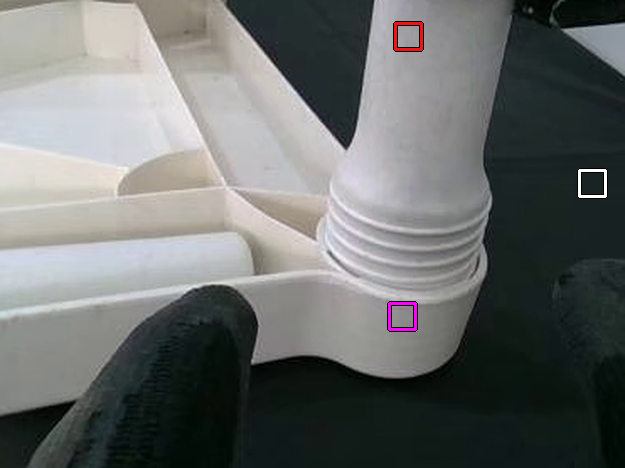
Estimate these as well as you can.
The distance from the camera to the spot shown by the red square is 17 centimetres.
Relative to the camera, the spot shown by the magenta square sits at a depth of 20 centimetres.
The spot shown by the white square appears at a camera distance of 34 centimetres.
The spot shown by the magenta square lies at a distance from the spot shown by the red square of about 8 centimetres.
